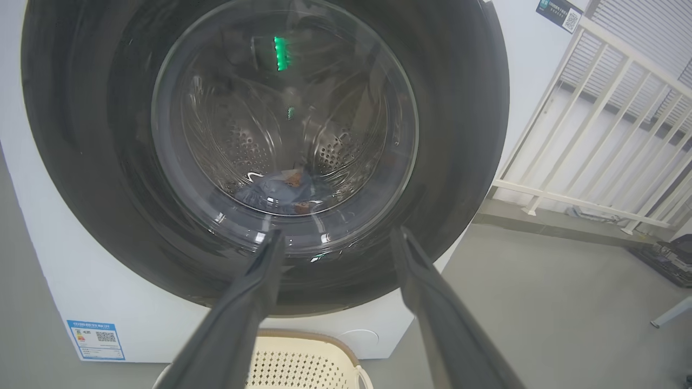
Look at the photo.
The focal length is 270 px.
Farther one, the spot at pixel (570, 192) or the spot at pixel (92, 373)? spot at pixel (570, 192)
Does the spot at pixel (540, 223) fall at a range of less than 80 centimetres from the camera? No
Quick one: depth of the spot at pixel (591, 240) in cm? 125.6
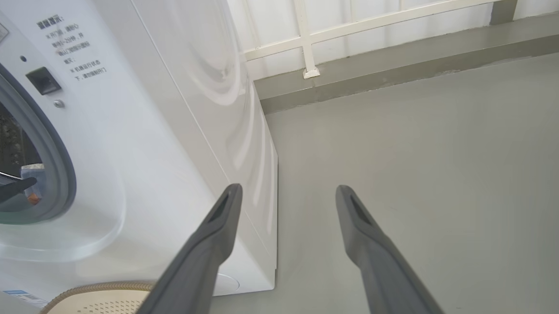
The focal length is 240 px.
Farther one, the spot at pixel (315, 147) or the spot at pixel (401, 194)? spot at pixel (315, 147)
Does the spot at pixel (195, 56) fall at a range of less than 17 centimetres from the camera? No
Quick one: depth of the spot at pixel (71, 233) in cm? 34.5
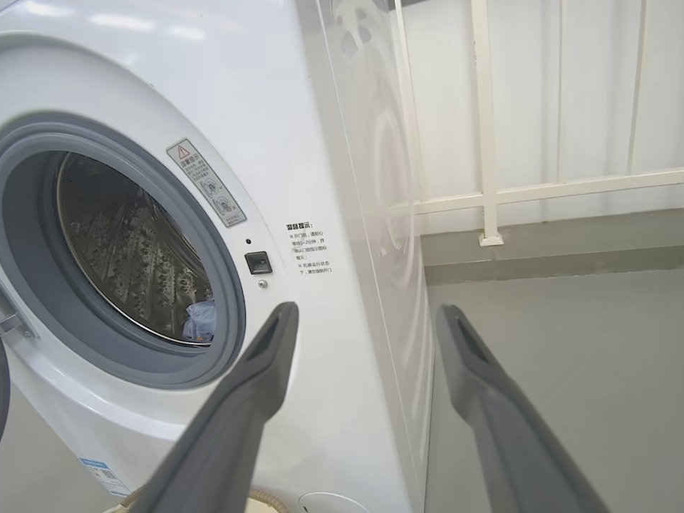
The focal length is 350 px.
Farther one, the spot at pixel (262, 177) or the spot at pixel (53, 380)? spot at pixel (53, 380)
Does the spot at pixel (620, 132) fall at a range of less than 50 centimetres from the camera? No
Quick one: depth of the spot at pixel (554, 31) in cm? 80.7
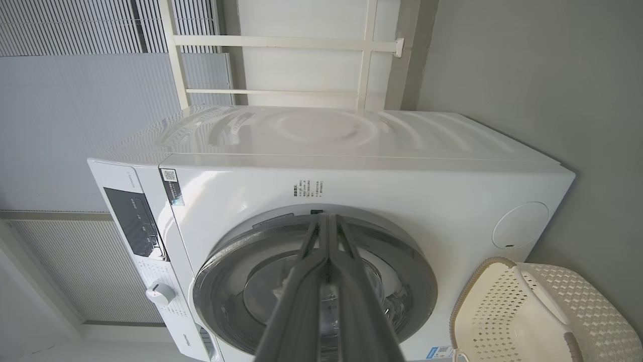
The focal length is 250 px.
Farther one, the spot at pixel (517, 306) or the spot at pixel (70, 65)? spot at pixel (70, 65)
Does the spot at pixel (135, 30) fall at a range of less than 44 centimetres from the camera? No
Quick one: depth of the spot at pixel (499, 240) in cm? 44.5
